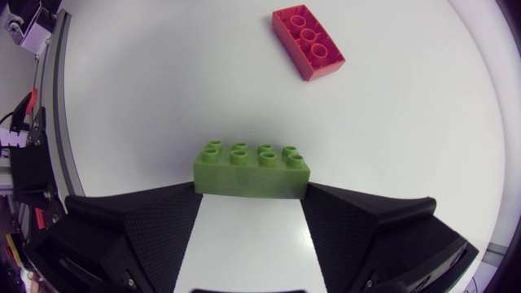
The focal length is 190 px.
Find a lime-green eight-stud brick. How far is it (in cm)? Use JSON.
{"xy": [251, 171], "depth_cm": 10.2}
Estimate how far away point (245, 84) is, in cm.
14.3
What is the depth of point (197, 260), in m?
0.13
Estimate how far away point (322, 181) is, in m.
0.14
